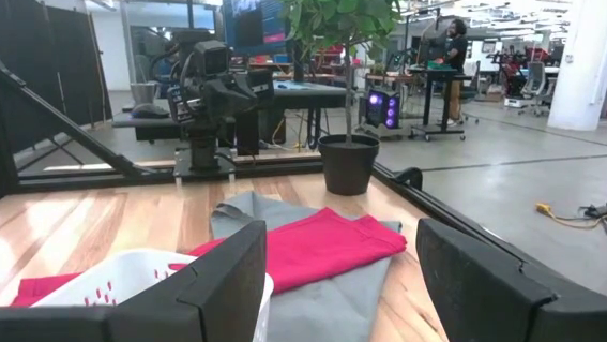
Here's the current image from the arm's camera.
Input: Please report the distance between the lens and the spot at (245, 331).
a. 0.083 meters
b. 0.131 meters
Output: a
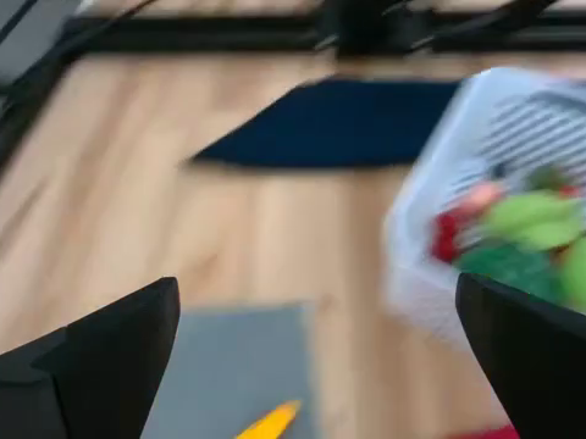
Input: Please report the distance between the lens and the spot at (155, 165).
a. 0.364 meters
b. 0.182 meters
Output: a
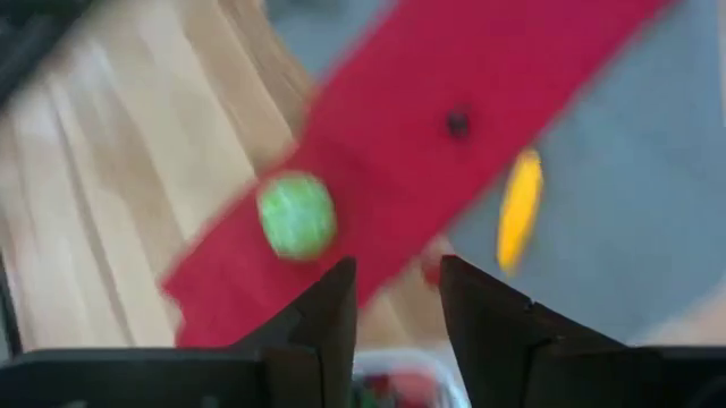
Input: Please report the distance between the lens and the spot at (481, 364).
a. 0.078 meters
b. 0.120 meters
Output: a
